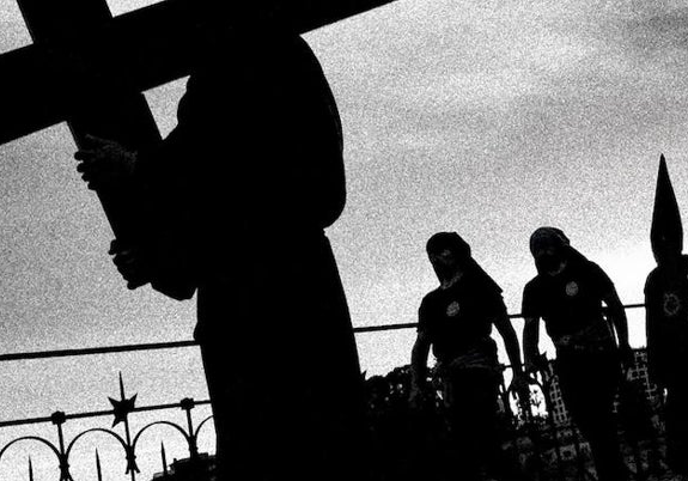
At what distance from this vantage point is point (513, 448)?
9322 millimetres

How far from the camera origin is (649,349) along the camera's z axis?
844 cm

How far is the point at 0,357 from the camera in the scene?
7714 millimetres

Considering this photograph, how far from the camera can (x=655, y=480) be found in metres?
11.1

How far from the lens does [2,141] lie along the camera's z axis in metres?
3.36

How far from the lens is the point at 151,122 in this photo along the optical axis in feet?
10.8

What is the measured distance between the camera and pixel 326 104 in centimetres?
350

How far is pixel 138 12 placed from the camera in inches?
134

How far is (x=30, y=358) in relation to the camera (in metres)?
7.94
